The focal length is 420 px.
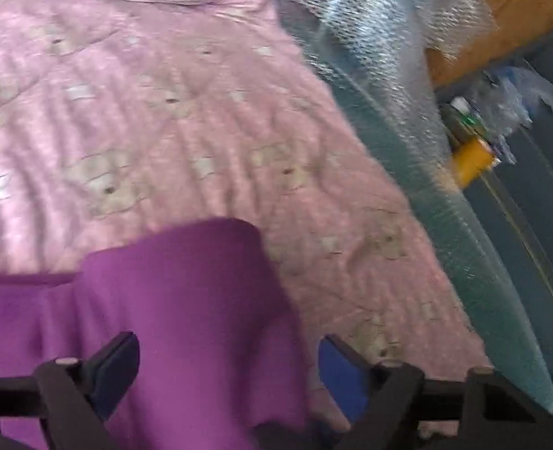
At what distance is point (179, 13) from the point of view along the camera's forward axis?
46.4 centimetres

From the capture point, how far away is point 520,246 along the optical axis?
1.232 metres

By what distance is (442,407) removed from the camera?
8.5cm

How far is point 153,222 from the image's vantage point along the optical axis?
0.902 feet

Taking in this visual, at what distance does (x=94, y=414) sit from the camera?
6.8 centimetres

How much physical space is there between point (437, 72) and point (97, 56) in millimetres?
1140

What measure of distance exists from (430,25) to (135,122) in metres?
0.611

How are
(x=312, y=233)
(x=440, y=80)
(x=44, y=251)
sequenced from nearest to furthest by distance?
(x=44, y=251) → (x=312, y=233) → (x=440, y=80)

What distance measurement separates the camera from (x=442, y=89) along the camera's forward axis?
133.5 cm

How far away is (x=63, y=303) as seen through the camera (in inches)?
7.91

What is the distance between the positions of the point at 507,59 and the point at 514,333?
131.8cm

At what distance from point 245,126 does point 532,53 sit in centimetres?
162.8

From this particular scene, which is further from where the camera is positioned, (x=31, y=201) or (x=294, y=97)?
(x=294, y=97)

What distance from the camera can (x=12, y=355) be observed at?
173 millimetres

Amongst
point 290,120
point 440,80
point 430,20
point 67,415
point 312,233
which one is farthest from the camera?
point 440,80

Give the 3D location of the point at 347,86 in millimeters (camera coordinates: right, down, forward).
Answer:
(108, -205, 583)

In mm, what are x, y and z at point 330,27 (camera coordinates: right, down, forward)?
(97, -334, 640)

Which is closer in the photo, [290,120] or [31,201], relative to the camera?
[31,201]

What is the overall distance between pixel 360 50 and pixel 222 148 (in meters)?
0.418

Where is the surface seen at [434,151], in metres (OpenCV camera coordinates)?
(0.265, -0.123, 0.647)

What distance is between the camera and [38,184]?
0.791ft

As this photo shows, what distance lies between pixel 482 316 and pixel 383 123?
0.300 meters

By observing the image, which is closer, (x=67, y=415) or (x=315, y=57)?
(x=67, y=415)
